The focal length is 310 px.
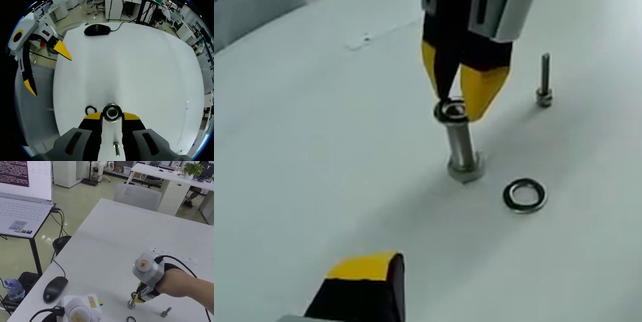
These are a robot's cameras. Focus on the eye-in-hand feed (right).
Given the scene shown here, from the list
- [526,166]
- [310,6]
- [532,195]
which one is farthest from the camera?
[310,6]

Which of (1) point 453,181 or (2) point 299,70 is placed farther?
(2) point 299,70

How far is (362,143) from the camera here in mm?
343

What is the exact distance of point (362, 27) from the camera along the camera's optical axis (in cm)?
63.3

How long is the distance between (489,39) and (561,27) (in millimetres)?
403

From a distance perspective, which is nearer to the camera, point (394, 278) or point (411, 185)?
point (394, 278)

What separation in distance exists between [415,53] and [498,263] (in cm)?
36.9

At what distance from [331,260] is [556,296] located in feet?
0.578

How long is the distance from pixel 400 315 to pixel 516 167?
7.87 inches

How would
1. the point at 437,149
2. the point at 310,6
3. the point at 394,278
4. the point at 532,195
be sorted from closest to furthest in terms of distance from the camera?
the point at 394,278
the point at 532,195
the point at 437,149
the point at 310,6

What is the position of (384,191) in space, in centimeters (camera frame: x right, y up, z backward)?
(-4.1, -2.8, -28.8)

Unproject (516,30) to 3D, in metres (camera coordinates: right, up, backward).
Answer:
(0.047, 0.075, -0.162)

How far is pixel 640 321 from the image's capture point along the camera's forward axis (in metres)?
0.152

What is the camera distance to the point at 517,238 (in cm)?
22.5

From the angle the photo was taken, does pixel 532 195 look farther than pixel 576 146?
No

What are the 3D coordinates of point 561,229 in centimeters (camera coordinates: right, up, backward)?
(9.8, -5.5, -21.9)

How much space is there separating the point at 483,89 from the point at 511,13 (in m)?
0.053

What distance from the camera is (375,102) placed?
39.8 centimetres

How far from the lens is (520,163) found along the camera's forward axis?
277mm

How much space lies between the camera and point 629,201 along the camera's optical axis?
0.715 ft

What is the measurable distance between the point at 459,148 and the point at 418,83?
19.0 cm

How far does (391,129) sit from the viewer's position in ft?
1.153

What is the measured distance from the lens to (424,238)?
24.4 centimetres
